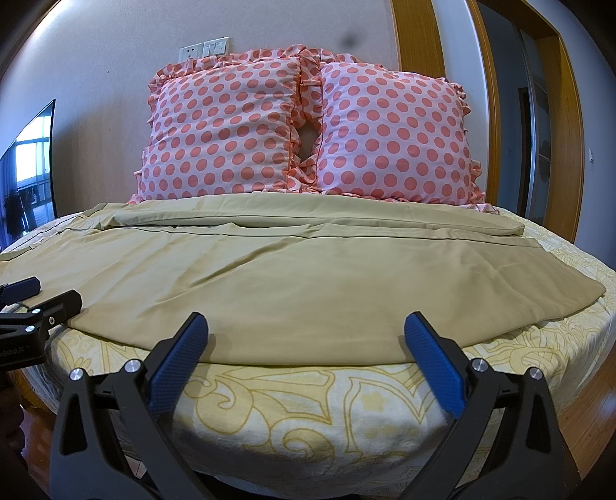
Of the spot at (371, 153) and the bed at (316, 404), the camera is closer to the bed at (316, 404).
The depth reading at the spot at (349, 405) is 0.079 m.
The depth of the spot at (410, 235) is 0.247 m.
